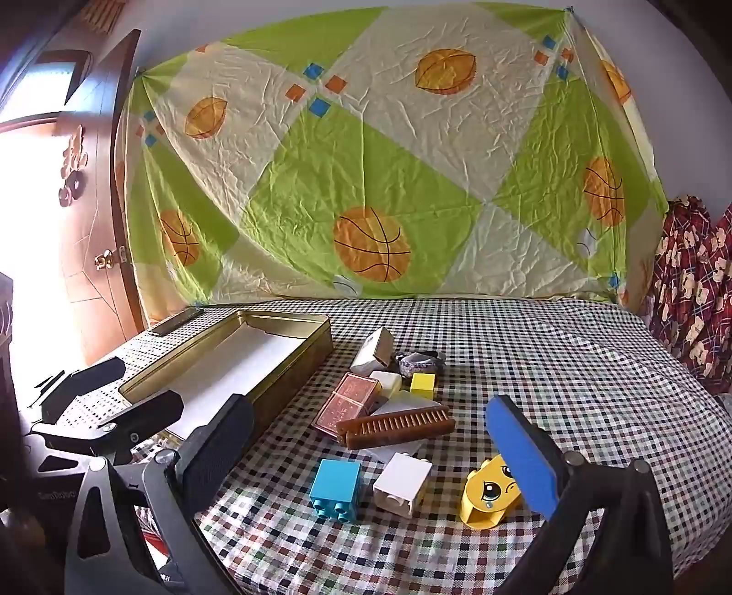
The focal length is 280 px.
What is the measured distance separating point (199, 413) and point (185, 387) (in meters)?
0.071

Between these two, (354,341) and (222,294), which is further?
(222,294)

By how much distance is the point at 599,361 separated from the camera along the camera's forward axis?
312mm

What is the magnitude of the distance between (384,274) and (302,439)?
39.4 cm

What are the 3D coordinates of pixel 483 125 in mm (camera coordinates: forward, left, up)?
(427, -225, 374)

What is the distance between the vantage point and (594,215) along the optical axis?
0.438 meters

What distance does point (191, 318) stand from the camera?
2.008 ft

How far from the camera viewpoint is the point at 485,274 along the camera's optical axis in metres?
0.543

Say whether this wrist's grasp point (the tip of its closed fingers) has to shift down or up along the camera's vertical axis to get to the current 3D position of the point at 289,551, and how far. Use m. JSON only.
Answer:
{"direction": "down", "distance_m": 0.132}

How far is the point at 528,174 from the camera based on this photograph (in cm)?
44.7

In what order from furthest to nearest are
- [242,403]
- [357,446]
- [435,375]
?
1. [435,375]
2. [357,446]
3. [242,403]

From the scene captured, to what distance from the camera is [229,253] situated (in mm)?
621

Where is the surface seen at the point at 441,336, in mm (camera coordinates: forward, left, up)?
(444, -116, -34)

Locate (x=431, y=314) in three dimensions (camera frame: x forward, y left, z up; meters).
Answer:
(0.526, -0.117, 0.002)

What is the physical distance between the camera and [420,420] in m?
0.223

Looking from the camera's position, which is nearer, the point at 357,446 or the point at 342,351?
the point at 357,446

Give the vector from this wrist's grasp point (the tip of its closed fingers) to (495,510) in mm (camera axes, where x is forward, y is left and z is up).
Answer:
(9, -81, -91)

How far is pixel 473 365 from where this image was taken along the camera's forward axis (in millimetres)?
358

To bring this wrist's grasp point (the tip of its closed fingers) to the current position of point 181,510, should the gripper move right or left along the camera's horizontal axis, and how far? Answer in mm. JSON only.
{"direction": "left", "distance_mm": 47}

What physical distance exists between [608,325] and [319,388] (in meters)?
0.534

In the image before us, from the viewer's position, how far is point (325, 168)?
19.81 inches

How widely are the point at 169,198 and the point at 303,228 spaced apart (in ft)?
1.355

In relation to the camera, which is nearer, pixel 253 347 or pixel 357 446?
pixel 357 446

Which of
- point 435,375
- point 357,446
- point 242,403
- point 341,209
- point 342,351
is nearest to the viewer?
point 242,403

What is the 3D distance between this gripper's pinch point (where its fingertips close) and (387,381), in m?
0.187

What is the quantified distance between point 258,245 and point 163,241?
1.053 ft

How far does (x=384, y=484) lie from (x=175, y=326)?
62.5cm
